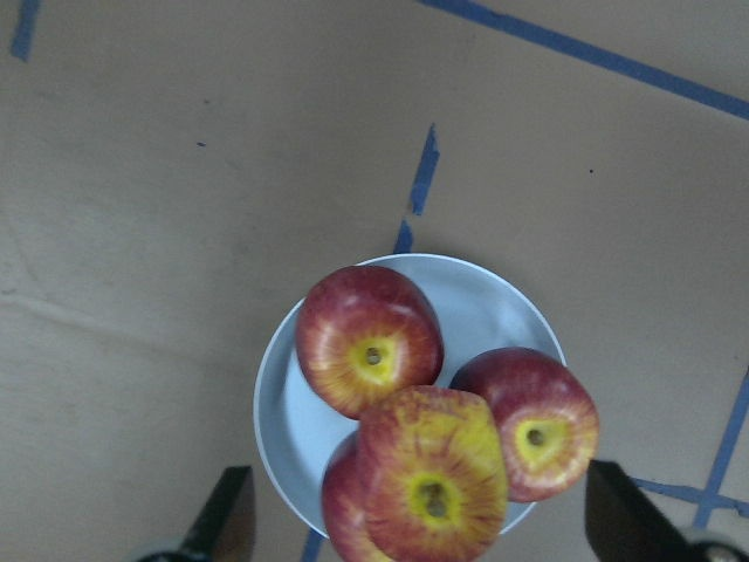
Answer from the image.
camera depth of the apple near (544, 412) ... 26.2 cm
lateral correction for the apple near (544, 412) ... right
